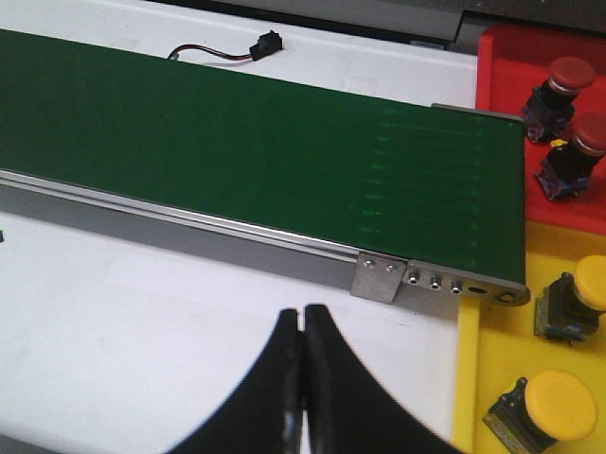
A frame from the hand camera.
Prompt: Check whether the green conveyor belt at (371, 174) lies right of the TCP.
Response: Yes

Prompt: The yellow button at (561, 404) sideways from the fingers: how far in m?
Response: Right by 0.139 m

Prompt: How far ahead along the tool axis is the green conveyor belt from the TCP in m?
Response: 0.244 m

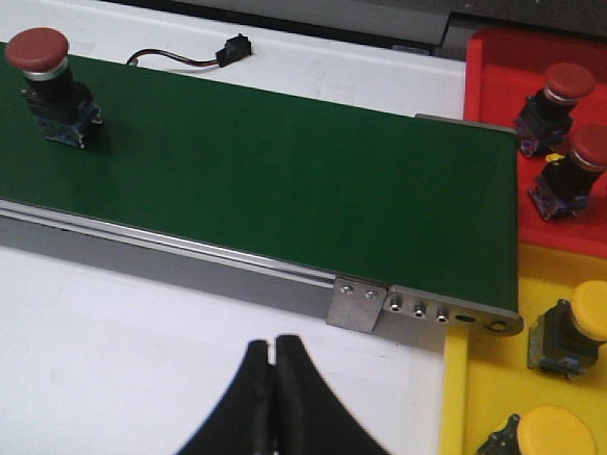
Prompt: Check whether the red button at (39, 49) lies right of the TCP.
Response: No

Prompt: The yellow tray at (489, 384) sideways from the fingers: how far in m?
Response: Right by 0.144 m

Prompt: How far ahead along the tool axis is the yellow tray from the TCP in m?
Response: 0.195 m

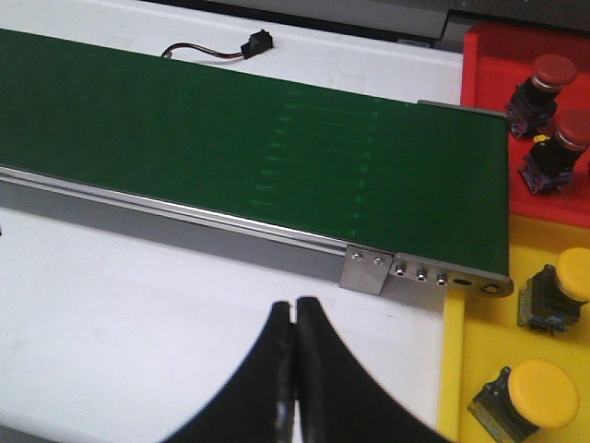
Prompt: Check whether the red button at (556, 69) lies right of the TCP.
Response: Yes

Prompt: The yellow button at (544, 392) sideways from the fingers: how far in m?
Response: Right by 0.138 m

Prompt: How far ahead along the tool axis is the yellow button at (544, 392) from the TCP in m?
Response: 0.109 m

